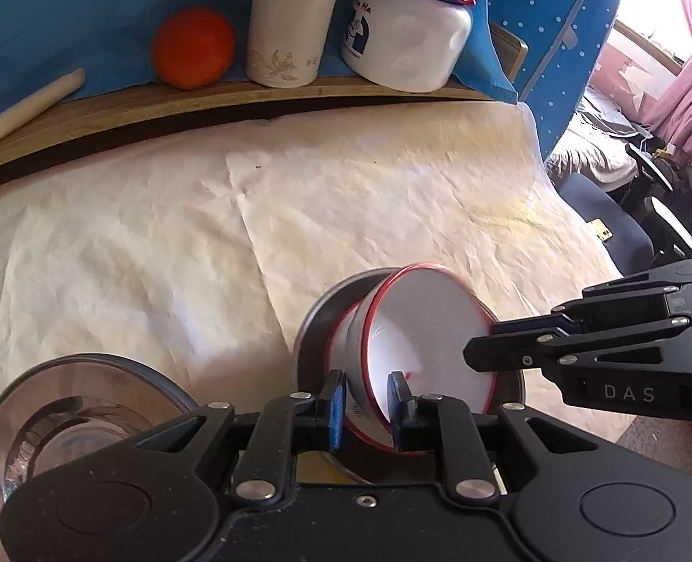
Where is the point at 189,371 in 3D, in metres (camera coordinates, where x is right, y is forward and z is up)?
(-0.094, 0.205, -0.054)

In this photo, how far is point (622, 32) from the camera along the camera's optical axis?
1.56 m

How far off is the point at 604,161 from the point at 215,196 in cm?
173.0

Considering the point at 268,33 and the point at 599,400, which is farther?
the point at 268,33

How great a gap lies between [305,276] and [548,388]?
199 millimetres

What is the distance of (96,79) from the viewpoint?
246 mm

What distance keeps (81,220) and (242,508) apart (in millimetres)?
293

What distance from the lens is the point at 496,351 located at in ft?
0.56

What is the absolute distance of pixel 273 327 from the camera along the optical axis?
0.768 feet

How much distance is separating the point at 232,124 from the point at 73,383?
0.26 metres

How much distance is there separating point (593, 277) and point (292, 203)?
12.08 inches

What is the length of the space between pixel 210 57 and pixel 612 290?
0.32 meters

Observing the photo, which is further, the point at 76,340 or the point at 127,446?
the point at 76,340

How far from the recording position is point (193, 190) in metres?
0.29

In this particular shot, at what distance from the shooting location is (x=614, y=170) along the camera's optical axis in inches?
54.70

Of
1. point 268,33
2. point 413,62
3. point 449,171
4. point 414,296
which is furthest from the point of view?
point 449,171

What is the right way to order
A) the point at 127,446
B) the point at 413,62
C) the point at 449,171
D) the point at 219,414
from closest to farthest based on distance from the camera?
1. the point at 127,446
2. the point at 219,414
3. the point at 413,62
4. the point at 449,171

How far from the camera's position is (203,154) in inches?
12.06

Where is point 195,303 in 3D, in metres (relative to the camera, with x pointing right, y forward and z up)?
(-0.099, 0.232, -0.014)

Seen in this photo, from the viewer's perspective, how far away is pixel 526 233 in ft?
1.11

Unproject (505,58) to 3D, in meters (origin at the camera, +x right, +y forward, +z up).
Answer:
(0.185, 0.358, 0.267)

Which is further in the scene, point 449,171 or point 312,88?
point 449,171

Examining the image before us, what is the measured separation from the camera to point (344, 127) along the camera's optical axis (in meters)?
0.35
